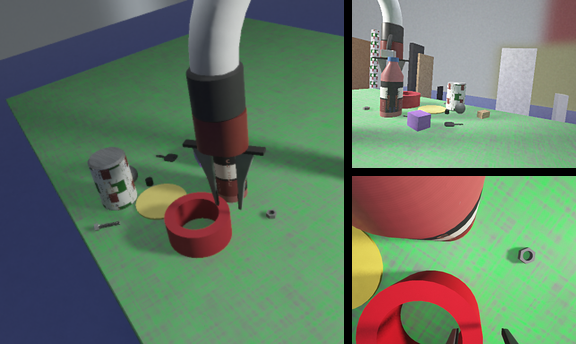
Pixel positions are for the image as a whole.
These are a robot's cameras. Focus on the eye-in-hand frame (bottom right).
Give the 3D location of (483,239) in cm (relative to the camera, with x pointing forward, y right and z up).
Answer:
(17.4, 2.2, 2.3)

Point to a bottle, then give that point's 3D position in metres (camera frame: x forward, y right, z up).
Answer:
(405, 204), at (0.039, -0.014, 0.014)

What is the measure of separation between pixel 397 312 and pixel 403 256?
2.49 inches

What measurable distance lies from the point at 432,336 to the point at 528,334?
0.117 m

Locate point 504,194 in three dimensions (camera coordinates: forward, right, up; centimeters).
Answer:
(16.8, 4.5, 7.3)

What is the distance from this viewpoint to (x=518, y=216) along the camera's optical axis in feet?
0.556

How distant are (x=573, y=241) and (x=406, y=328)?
0.725 ft

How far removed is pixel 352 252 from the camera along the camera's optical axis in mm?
176

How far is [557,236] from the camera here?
6.71 inches

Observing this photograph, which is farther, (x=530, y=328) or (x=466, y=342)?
(x=530, y=328)

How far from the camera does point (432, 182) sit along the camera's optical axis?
0.120 feet

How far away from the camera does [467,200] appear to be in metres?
0.049

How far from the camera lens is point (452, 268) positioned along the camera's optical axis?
17.8 cm

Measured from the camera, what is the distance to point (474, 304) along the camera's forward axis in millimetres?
152

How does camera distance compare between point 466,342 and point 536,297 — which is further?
point 536,297

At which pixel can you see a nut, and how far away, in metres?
[530,257], 0.170 metres

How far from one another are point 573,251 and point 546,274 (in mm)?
40

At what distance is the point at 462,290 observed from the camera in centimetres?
14.8

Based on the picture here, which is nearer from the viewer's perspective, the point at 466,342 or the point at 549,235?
the point at 466,342
